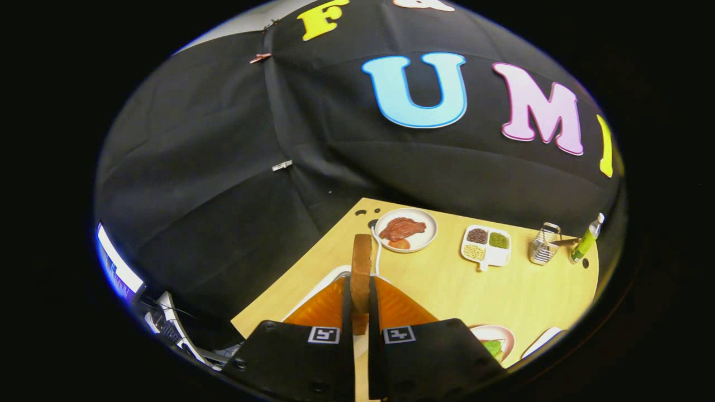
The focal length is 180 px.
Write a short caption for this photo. A robot gripper holds a brown item above a table of food.
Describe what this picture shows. A gripper with orange fingers holds a brown item over a light wooden table set with plates of food, a divided dish, a wire holder and a green bottle, in front of a black cloth with large colorful letters.
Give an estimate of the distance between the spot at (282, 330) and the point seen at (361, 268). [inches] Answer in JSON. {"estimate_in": 3.1}
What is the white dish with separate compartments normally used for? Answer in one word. Serving
